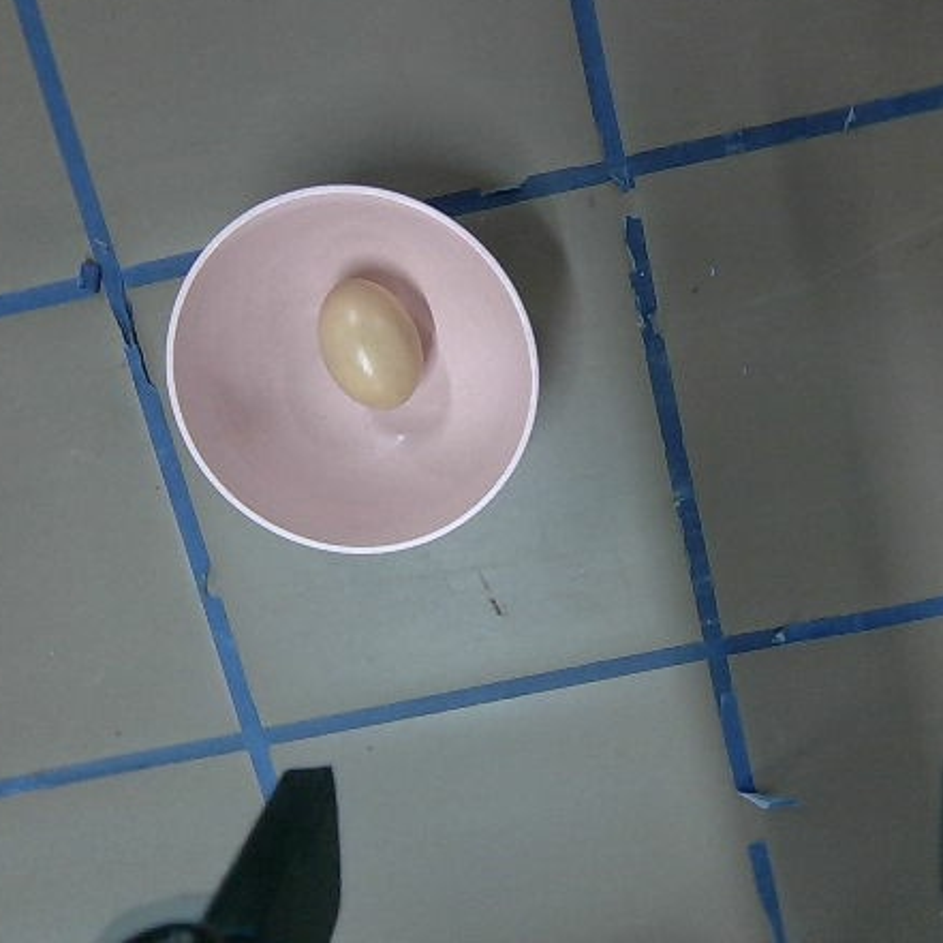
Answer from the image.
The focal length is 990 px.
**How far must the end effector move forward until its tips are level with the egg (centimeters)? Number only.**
27.2

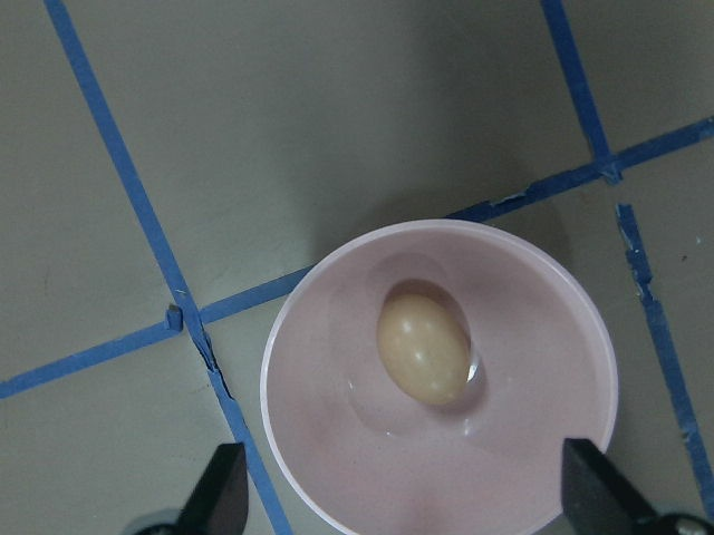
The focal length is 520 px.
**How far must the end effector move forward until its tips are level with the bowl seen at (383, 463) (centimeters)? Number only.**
10.1

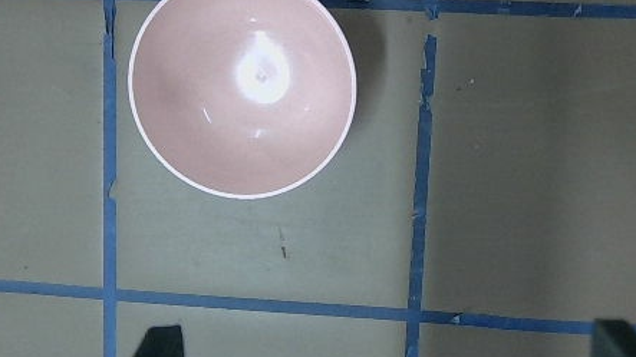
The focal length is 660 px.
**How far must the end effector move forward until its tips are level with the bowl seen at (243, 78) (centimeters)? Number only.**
33.8

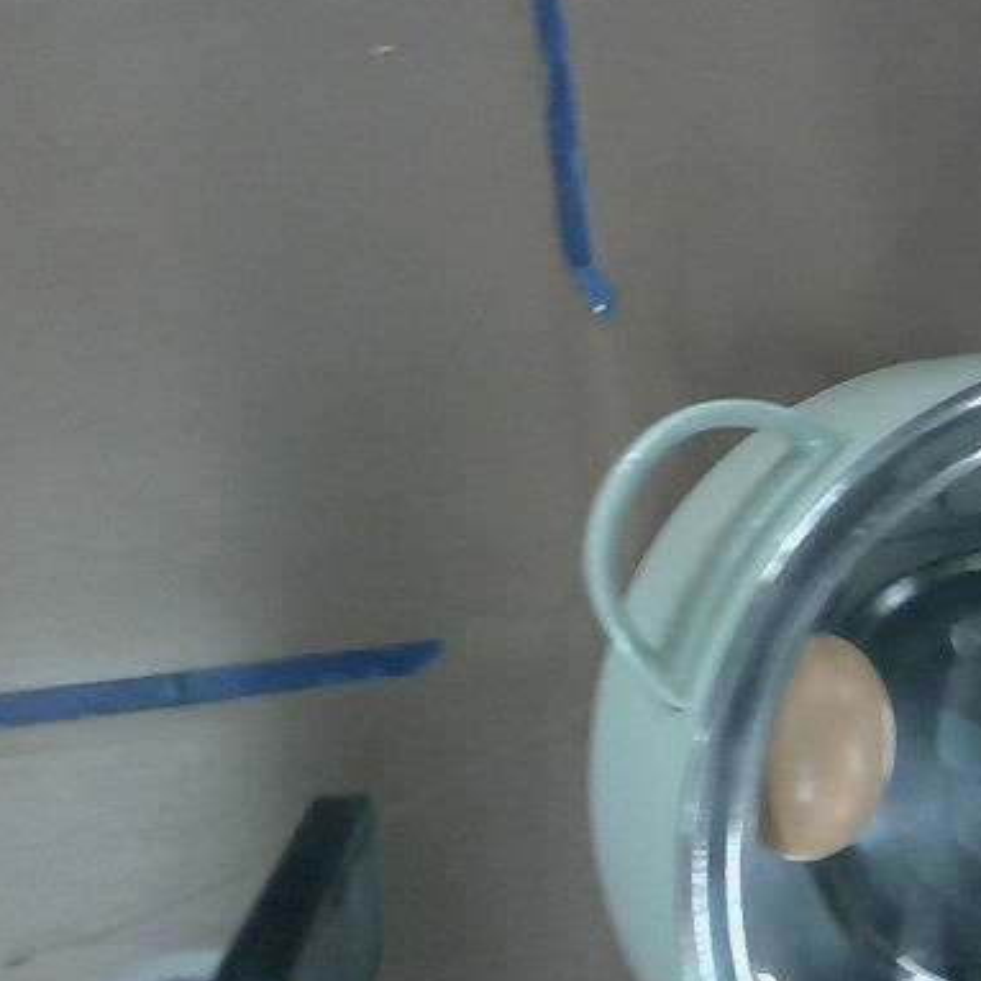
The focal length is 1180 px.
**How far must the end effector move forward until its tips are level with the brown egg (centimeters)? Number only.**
16.3

